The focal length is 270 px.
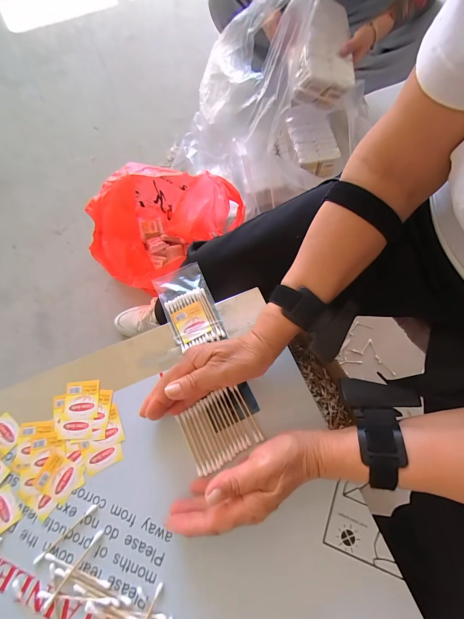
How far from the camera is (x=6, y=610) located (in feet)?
0.882

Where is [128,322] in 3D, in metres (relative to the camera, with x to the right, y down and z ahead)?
(-0.295, 0.036, 0.781)

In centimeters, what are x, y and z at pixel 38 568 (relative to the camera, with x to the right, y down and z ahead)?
(-19.7, 26.3, 27.8)

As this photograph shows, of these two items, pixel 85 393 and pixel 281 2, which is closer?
pixel 85 393

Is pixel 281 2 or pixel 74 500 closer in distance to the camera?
pixel 74 500

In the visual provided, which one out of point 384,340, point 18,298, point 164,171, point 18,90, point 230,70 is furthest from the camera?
point 18,90

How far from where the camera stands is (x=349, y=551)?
280 mm

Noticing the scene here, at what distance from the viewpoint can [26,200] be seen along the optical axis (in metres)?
0.938

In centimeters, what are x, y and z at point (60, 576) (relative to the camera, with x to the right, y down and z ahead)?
(-17.2, 26.8, 27.4)

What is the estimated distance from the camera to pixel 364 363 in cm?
78.2

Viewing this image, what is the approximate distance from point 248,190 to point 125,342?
0.629 meters

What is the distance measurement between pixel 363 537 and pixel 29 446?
37.8cm

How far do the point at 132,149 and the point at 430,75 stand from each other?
126.1cm

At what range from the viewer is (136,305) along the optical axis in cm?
83.7

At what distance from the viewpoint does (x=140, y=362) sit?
34.4 centimetres

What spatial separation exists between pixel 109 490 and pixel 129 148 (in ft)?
4.185

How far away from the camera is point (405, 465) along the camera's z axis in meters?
0.225

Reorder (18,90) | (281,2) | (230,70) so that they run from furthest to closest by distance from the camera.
(18,90), (230,70), (281,2)

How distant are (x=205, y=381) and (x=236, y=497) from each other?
10.2cm

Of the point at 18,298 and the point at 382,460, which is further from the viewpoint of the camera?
the point at 18,298

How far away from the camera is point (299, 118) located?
749 millimetres

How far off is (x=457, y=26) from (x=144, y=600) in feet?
1.690

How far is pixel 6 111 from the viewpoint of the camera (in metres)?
1.147
